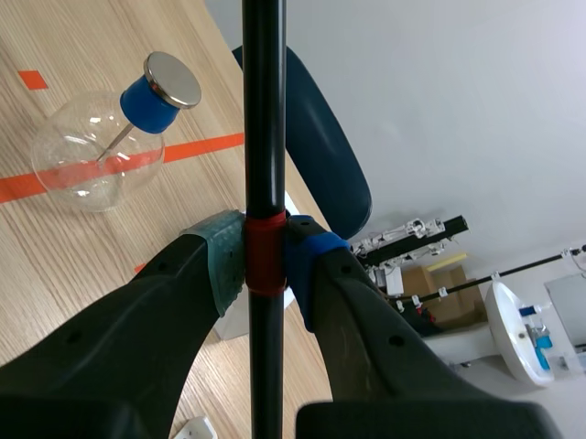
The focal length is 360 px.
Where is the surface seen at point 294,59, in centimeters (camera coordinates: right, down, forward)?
(-0.8, -31.9, 72.1)

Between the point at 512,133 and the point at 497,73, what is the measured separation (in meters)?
0.322

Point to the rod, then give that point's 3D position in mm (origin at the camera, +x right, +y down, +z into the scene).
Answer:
(264, 110), at (-10, -32, 106)

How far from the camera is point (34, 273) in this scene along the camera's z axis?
0.280 metres

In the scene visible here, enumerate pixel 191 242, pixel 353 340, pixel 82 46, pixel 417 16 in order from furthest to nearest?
1. pixel 417 16
2. pixel 82 46
3. pixel 191 242
4. pixel 353 340

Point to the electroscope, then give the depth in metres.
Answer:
(111, 137), 0.276 metres

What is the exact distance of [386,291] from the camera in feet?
7.331

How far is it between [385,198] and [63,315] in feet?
5.556

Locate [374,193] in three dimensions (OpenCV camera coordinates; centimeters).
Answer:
(38.6, -12.2, 181.7)

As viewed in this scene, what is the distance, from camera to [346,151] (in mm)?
739

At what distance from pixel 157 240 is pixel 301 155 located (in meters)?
0.398

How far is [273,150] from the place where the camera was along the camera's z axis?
4.37 inches

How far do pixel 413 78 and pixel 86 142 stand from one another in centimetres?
127.0

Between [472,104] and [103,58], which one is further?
[472,104]

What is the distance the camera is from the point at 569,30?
1147 mm

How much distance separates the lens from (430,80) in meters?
1.307

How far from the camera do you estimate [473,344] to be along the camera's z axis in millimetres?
2157

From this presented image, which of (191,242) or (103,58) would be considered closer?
(191,242)

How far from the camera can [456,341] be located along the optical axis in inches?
85.99
